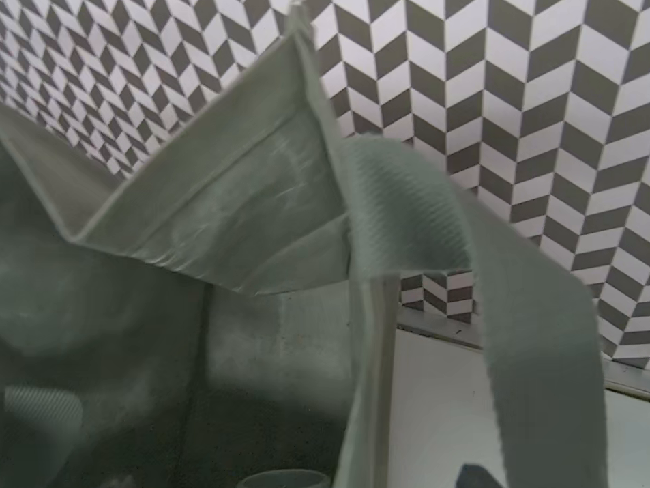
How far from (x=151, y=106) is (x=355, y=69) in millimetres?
220

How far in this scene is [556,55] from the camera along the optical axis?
261 mm

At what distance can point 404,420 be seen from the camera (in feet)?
1.492

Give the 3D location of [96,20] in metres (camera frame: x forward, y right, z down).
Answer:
(0.370, -0.201, -0.183)

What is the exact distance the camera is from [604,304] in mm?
374

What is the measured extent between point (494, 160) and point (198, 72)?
23.2cm

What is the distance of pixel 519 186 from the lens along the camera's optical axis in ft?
1.071

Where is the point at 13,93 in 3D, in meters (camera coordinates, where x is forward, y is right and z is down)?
(0.507, -0.387, -0.175)

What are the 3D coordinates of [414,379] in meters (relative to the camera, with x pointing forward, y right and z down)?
(0.479, 0.083, 0.124)

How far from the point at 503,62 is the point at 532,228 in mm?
120

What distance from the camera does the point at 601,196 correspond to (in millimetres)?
311

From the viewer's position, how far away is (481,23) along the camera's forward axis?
26.2 centimetres

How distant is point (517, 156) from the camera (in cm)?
31.1

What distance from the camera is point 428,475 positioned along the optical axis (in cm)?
42.4

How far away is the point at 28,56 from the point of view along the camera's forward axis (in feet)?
1.467
